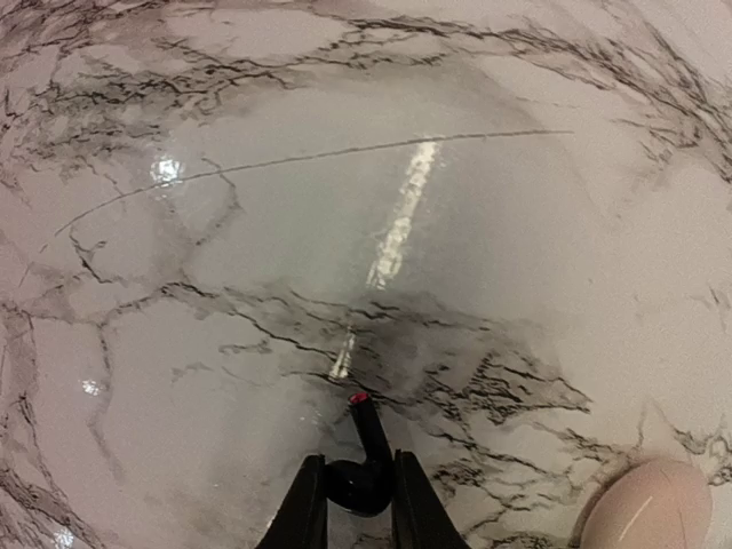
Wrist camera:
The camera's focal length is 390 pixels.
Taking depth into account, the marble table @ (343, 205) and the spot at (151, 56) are 0.10 m apart.
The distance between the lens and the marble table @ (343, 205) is 0.11 m.
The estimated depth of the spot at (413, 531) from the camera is 0.06 m.
